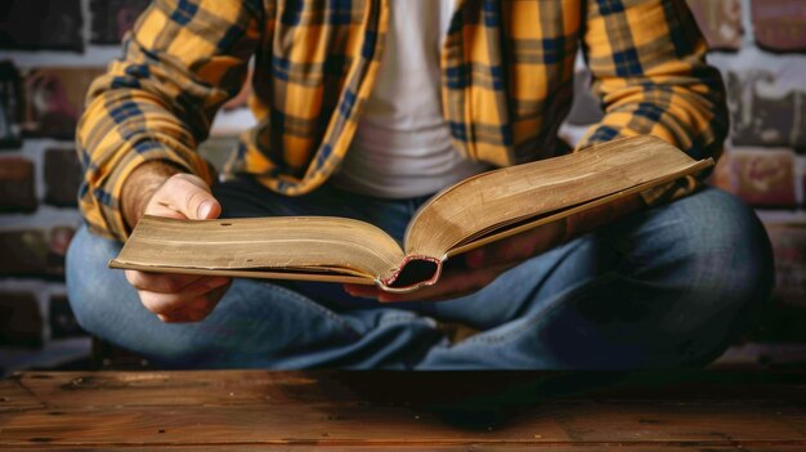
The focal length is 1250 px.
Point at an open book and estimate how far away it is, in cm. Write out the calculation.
Position in the image: (424, 235)
Opposite edges: (110, 265), (712, 162)
Size in pixels = √((712 − 110)² + (265 − 162)²) = 611 px
True size ≈ 39.7 cm
Distance = focal length × true size / size in pixels = 1250 × 39.7 / 611 = 81.2 cm
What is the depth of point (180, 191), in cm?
89.4
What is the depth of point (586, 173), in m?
0.842
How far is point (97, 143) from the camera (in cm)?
102.1
